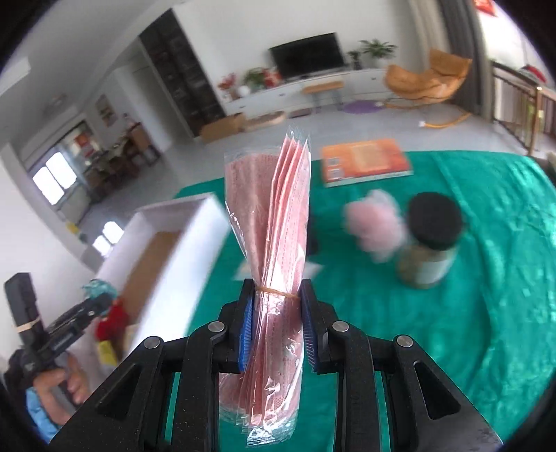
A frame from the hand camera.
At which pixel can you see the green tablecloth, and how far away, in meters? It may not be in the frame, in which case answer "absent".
451,313, 0.2 meters

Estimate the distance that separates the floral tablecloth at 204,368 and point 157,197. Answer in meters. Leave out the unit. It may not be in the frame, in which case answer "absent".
absent

